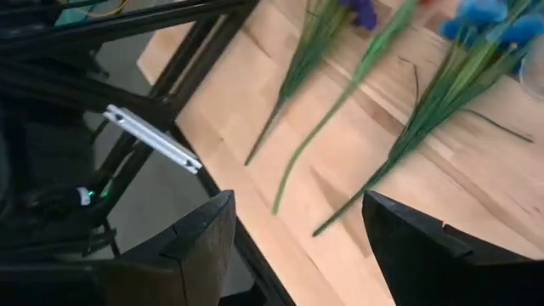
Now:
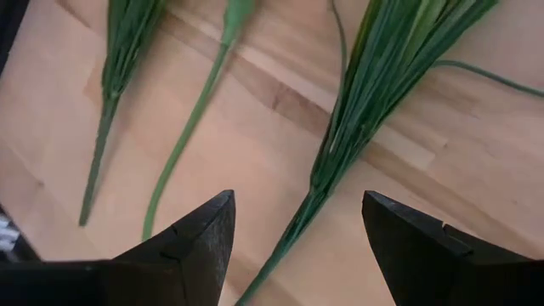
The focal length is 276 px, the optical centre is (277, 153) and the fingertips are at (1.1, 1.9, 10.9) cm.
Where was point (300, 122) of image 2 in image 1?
[386, 126]
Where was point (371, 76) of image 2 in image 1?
[427, 110]
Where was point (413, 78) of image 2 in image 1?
[446, 113]
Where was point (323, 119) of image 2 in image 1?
[400, 127]
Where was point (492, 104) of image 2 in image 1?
[486, 132]
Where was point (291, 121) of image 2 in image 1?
[381, 125]
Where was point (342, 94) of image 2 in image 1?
[412, 117]
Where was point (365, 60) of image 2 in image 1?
[426, 103]
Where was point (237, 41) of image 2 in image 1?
[359, 80]
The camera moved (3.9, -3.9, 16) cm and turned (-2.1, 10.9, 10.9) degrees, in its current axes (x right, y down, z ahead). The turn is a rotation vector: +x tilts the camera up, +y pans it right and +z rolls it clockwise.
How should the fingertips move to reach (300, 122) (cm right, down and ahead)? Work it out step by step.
Same point in image 1: (386, 126)
Lens distortion: small, but the point shifts too little to triangulate reliably
Depth by eye: about 15.1 cm
Right of the camera = (x - centre x) * depth / focal length = (300 - 277) * 15.1 / 276 = 1.3 cm
Down from the camera = (y - centre y) * depth / focal length = (122 - 153) * 15.1 / 276 = -1.7 cm
From the fingertips = (right, down, depth) - fingertips = (1.3, -1.7, 15.1) - (1.1, 1.9, 10.9) = (0.2, -3.6, 4.2) cm
Between the fingers? no
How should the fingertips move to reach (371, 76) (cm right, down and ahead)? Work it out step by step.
Same point in image 1: (427, 110)
Lens distortion: small, but the point shifts too little to triangulate reliably
Depth by eye: about 11.2 cm
Right of the camera = (x - centre x) * depth / focal length = (371 - 277) * 11.2 / 276 = 3.8 cm
Down from the camera = (y - centre y) * depth / focal length = (76 - 153) * 11.2 / 276 = -3.1 cm
From the fingertips = (right, down, depth) - fingertips = (3.8, -3.1, 11.2) - (1.1, 1.9, 10.9) = (2.7, -5.0, 0.3) cm
Between the fingers? no
